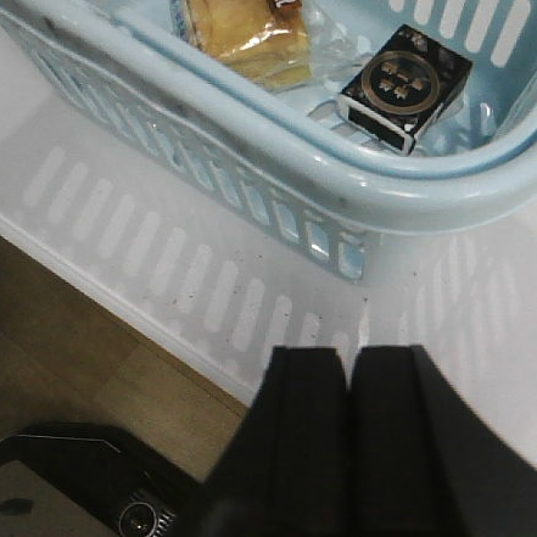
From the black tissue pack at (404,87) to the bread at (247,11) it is 10.4 centimetres.
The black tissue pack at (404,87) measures 7.4 centimetres across.
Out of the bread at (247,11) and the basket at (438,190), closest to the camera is the basket.
